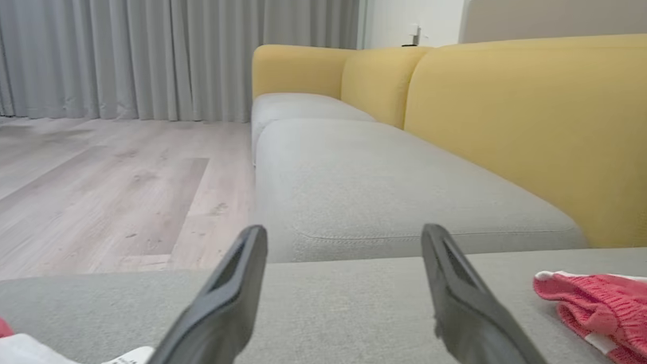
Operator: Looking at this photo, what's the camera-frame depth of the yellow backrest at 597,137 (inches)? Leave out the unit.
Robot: 28.0
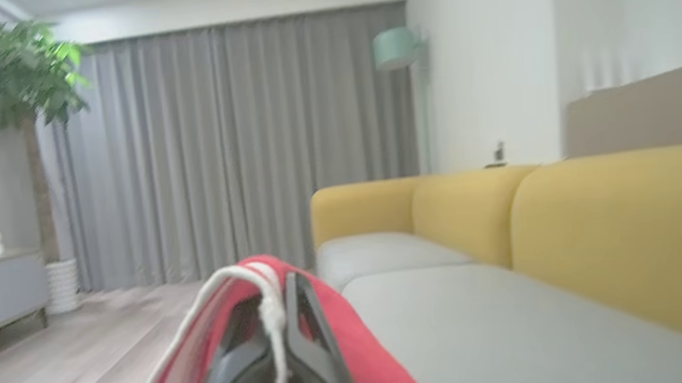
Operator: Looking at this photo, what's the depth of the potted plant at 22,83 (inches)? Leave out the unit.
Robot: 101.5
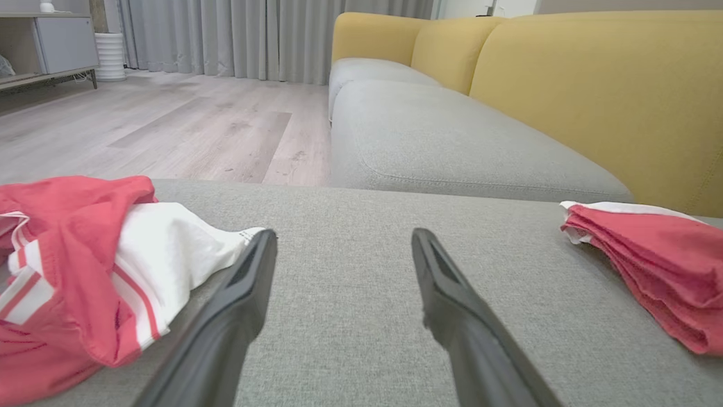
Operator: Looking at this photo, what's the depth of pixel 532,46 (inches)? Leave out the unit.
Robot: 45.9
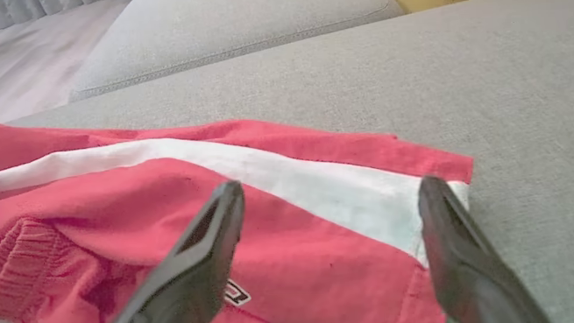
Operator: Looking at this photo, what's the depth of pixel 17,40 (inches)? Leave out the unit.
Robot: 115.7
